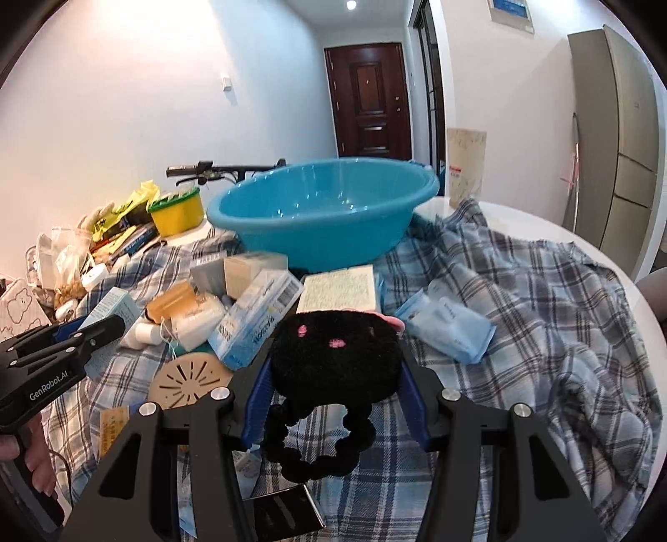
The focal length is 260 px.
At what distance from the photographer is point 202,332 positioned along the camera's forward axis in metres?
0.21

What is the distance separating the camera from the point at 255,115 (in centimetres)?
138.4

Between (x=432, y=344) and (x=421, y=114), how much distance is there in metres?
3.42

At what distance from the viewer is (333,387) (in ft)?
0.29

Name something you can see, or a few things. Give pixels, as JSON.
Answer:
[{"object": "white wall", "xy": [124, 104]}]

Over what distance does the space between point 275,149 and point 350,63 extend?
2611mm

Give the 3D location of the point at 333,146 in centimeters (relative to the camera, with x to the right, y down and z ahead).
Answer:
(2.5, -195.6, 346.6)

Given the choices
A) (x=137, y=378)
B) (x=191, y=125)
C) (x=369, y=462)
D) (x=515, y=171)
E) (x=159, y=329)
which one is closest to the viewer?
(x=369, y=462)

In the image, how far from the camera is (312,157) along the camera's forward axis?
2.55 m

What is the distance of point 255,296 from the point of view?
0.661ft

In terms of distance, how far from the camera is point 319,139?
108.49 inches

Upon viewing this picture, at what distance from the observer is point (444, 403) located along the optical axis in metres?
0.07

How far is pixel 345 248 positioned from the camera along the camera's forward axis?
0.28 m

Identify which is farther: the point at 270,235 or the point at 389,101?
the point at 389,101

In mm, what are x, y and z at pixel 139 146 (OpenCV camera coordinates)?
(-695, -474, 636)

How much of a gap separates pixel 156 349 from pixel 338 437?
0.683 ft

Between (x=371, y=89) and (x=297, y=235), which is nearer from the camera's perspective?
(x=297, y=235)

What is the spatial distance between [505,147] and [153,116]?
1.82 meters
